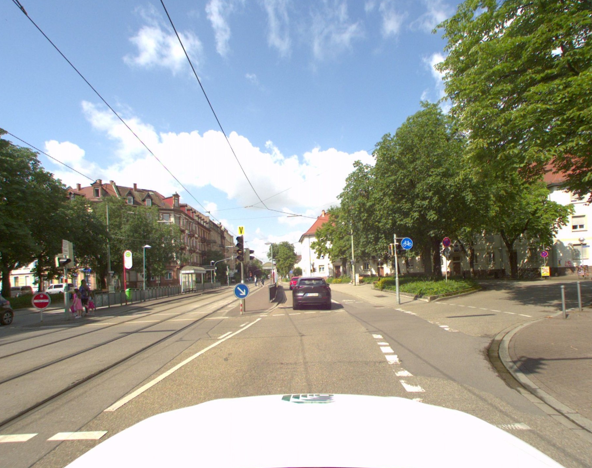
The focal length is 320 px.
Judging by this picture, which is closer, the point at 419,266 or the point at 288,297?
the point at 288,297

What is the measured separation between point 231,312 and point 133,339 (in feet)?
18.0

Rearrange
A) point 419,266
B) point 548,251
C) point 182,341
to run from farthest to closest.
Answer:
1. point 419,266
2. point 548,251
3. point 182,341

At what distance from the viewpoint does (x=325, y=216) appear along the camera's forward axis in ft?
243

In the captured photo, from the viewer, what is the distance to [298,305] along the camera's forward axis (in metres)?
14.2

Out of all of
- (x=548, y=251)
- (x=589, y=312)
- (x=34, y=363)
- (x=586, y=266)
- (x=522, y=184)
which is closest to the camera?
(x=34, y=363)

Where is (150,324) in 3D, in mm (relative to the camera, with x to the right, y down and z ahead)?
(-5220, 3214, 11231)

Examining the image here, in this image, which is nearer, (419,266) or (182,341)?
(182,341)

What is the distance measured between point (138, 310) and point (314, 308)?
9.88 m

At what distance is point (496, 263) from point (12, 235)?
52.3 m

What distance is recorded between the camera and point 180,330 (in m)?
9.47

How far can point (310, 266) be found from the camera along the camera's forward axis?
6919cm

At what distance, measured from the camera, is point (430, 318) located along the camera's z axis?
9.82 meters

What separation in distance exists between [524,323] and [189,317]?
37.6ft

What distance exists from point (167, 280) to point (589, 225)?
214ft

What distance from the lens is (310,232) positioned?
70.3 meters

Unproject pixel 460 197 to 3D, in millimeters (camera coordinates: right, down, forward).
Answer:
(10055, -2120, 19680)

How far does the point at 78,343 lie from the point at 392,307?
39.6 feet

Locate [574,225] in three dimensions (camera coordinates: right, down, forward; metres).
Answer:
(33.33, -0.96, 37.69)

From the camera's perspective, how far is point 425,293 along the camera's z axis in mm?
16999

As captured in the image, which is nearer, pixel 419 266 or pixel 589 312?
pixel 589 312

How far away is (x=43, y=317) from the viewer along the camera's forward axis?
16975 mm

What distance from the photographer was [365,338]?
24.0 feet
